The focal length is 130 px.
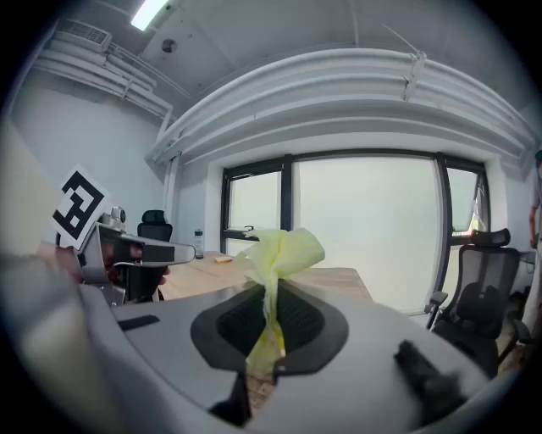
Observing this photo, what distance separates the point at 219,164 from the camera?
1.542 m

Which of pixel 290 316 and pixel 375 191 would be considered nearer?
pixel 290 316

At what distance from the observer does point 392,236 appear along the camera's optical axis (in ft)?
3.082

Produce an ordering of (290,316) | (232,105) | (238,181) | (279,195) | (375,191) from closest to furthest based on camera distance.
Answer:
(290,316) < (232,105) < (375,191) < (279,195) < (238,181)

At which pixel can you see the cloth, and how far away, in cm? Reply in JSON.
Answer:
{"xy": [278, 263], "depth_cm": 10.5}

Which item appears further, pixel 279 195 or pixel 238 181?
pixel 238 181

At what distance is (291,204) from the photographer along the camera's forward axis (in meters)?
1.276

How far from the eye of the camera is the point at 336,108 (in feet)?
2.671

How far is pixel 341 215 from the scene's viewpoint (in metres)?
1.153

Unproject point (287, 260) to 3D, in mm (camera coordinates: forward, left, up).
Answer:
(106, -12, -37)

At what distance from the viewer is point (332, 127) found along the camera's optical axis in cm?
87.8

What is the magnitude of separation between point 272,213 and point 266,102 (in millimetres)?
1083

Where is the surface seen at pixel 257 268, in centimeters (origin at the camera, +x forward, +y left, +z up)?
(10.2, 1.3, -4.2)

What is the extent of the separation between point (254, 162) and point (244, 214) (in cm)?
67.9

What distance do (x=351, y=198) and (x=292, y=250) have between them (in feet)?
4.150

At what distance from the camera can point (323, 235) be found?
1.224 metres

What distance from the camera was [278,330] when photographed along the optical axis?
94 mm

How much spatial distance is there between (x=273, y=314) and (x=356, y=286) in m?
0.677
